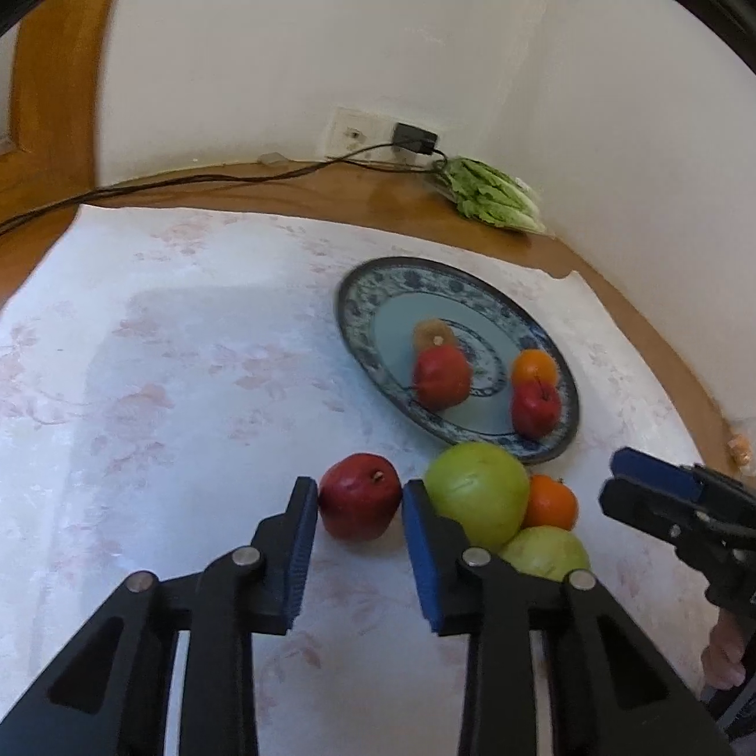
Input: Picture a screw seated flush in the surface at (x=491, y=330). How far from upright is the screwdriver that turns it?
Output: 5°
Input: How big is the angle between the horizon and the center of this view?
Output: 44°
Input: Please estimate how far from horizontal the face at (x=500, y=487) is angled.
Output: 16°
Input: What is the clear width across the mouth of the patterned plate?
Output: 16.3 centimeters
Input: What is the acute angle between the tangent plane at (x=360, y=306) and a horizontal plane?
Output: 25°
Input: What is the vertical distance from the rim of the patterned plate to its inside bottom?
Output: 1.4 centimeters
